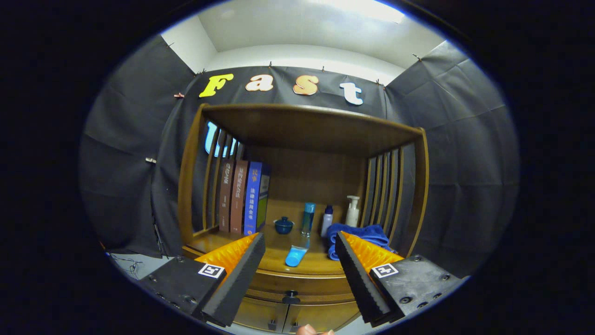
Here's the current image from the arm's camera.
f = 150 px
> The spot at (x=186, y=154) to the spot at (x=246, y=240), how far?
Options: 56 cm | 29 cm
29 cm
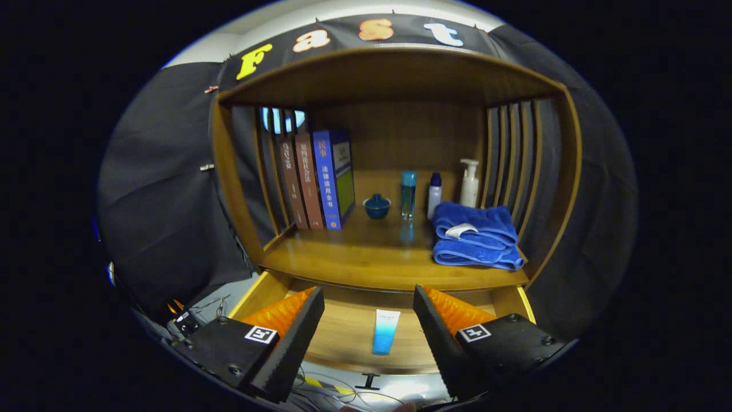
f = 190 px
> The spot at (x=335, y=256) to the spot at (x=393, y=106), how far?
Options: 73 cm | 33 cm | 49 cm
49 cm
